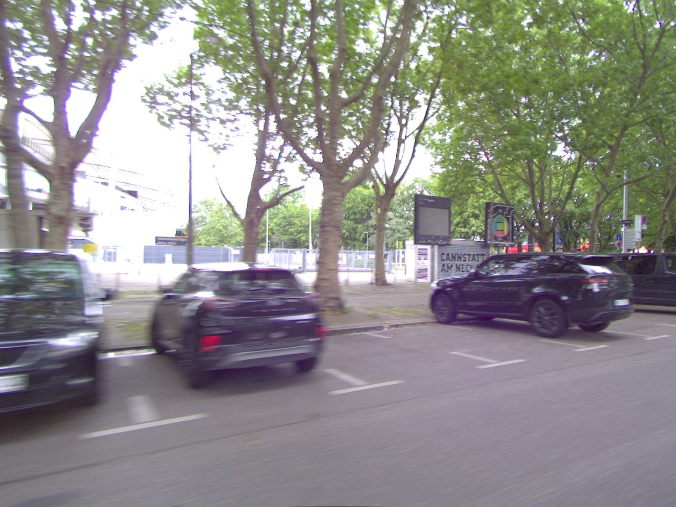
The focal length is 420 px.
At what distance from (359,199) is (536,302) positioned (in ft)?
186

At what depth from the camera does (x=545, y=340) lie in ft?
26.2

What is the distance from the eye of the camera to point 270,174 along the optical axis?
18.5 meters

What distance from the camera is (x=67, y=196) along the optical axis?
567 inches

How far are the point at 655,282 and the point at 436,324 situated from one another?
8452 millimetres

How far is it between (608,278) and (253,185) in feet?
44.0

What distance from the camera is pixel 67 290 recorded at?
5648 millimetres

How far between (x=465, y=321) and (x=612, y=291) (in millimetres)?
3429

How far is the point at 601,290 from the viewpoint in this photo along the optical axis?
27.4 ft

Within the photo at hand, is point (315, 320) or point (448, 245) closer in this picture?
point (315, 320)

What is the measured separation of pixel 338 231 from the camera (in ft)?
38.9

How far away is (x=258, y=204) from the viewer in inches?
728

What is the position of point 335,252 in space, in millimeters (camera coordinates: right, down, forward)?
(-81, -14, 11750)

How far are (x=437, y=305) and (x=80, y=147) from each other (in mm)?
13174

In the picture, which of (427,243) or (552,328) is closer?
(552,328)

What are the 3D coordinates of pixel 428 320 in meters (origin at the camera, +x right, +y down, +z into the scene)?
(2.44, 1.73, 11.18)

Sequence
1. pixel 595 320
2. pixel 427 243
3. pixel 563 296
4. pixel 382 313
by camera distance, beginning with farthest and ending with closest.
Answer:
pixel 427 243 > pixel 382 313 > pixel 595 320 > pixel 563 296

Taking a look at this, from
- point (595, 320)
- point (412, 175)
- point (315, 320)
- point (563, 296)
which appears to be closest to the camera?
point (315, 320)

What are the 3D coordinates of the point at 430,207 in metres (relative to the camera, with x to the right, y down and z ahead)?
(5.57, -2.67, 25.03)

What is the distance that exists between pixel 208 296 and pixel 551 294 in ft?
24.5

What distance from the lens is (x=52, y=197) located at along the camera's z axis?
46.4 feet

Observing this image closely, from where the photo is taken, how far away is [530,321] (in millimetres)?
9040

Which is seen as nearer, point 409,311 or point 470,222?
point 409,311
